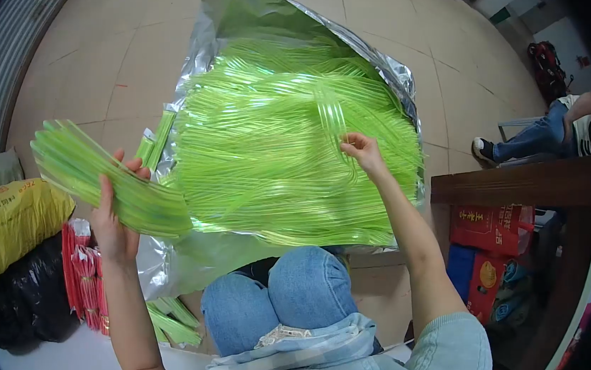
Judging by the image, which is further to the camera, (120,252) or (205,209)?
(205,209)

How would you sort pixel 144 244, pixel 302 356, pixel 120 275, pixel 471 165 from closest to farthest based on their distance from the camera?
pixel 120 275, pixel 302 356, pixel 144 244, pixel 471 165

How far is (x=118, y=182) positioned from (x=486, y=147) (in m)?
1.36

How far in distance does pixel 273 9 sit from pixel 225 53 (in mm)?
240

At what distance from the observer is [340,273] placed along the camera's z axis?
310 mm

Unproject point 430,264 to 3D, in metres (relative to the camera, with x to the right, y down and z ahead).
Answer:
(0.223, 0.128, 0.291)

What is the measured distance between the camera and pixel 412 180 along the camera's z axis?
25.43 inches

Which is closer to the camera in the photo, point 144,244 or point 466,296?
point 144,244

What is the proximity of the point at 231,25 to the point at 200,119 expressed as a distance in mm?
418

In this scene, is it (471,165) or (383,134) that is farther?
(471,165)

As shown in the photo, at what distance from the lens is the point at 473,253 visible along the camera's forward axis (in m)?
0.64

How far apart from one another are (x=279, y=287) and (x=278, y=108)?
0.43 m

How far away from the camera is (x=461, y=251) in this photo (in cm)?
68.6

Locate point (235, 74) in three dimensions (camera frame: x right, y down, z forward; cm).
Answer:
(-18.5, -35.0, 61.2)

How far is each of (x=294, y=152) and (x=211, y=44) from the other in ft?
1.80

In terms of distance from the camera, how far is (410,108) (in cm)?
65.0

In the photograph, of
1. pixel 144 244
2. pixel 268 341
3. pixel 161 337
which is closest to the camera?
pixel 268 341

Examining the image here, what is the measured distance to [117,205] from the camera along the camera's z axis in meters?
0.19

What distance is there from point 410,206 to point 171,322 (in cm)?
86.6

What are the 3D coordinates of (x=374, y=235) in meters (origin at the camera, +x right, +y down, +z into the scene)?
(0.240, 0.151, 0.617)

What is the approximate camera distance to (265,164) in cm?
56.4

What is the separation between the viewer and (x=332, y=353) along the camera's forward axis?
0.730 ft

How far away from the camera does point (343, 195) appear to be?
61.3 cm
